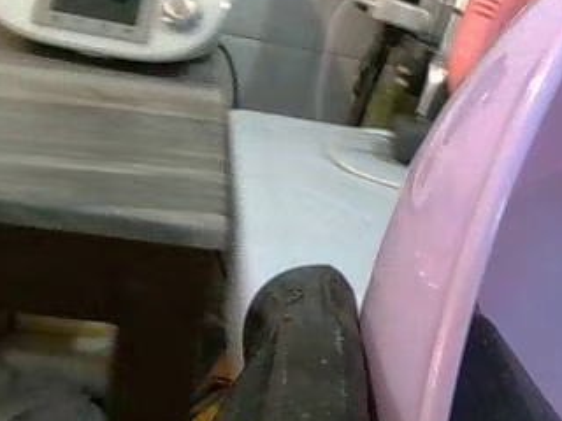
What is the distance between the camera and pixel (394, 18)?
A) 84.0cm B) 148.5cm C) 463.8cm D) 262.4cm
A
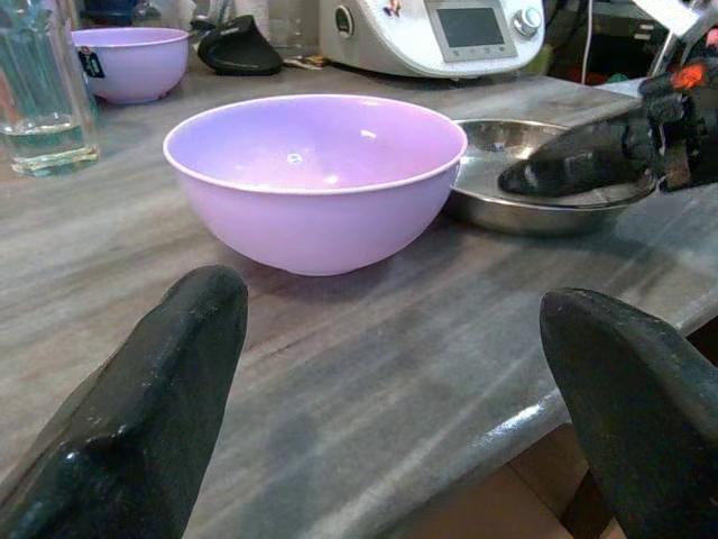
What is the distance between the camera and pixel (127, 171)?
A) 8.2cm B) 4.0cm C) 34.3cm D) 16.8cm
C
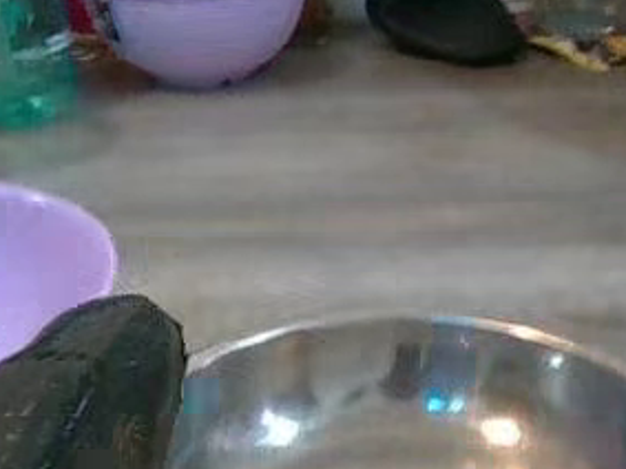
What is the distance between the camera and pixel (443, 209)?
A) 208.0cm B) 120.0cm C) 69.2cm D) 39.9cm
D
